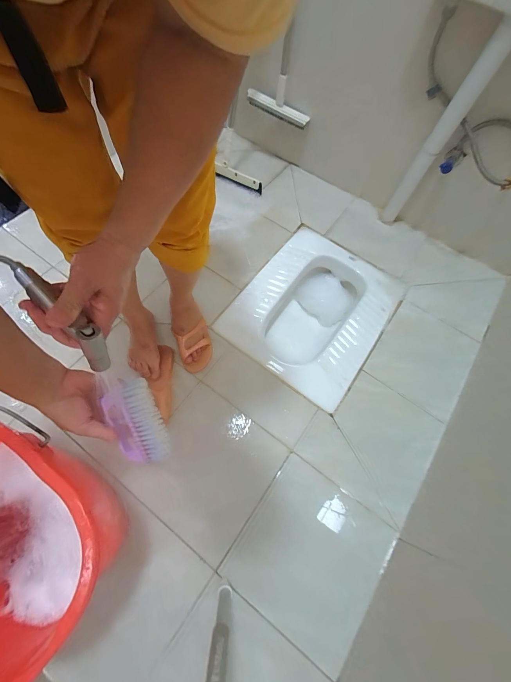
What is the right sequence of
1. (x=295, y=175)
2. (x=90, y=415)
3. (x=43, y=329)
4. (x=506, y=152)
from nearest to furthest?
1. (x=43, y=329)
2. (x=90, y=415)
3. (x=506, y=152)
4. (x=295, y=175)

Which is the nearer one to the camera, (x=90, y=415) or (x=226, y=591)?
(x=90, y=415)

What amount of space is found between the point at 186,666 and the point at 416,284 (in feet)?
3.79

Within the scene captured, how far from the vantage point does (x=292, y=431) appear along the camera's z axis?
0.72 metres

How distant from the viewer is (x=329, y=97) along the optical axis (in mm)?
927

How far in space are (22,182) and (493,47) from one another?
3.160 feet

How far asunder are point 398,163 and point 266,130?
0.53 metres

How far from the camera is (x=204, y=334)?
2.573 feet

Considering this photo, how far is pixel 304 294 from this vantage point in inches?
40.41

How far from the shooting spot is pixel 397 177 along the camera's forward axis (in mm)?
909

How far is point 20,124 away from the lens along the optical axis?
12.96 inches

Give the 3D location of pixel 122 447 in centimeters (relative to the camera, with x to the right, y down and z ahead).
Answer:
(-19.6, 15.6, 40.9)

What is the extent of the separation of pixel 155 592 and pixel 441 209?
4.671 ft

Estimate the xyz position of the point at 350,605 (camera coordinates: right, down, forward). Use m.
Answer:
(0.195, 0.545, 0.572)

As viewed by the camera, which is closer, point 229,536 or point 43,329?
point 43,329

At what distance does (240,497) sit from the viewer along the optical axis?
2.124 feet

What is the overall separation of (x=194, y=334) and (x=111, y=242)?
1.656 ft

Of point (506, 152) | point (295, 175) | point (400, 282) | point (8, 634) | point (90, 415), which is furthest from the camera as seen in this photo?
point (295, 175)

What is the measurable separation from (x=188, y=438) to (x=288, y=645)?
1.491 ft

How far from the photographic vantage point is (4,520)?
0.53 meters

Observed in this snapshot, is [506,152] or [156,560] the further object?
[506,152]

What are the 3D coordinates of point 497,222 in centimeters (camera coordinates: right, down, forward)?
(75.8, -37.0, 86.8)

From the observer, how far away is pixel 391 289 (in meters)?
0.91
